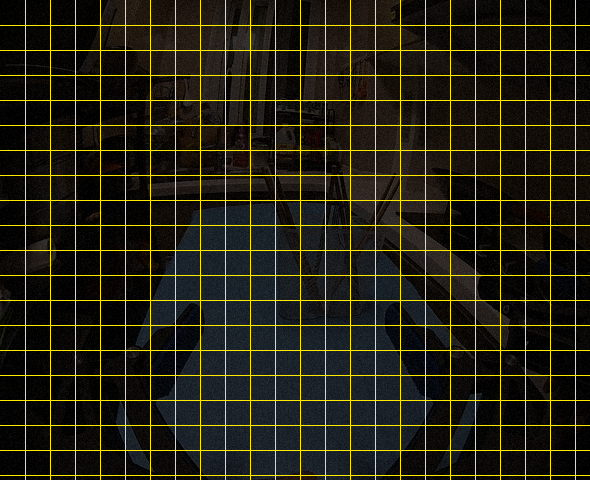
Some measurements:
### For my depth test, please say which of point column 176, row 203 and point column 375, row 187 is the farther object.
point column 375, row 187

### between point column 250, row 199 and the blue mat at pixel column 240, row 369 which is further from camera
point column 250, row 199

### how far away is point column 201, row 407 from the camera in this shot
191 mm

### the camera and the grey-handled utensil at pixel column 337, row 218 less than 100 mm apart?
no

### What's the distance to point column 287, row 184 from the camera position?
972 mm

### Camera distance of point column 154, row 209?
864 mm

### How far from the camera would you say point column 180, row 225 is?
929 mm

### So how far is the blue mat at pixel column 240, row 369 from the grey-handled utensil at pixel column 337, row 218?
235 mm

